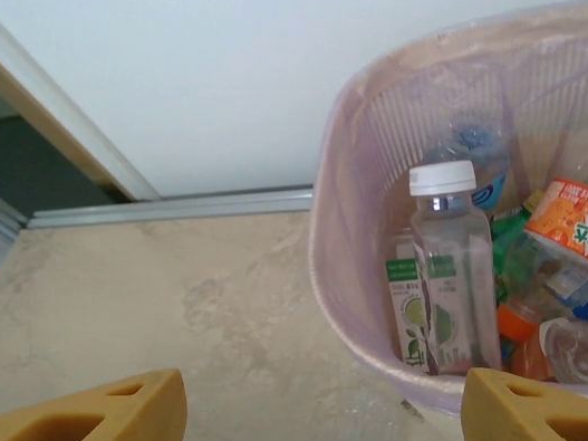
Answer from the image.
The distance from the fingertips to the bin @ (335, 246) is 0.159 m.
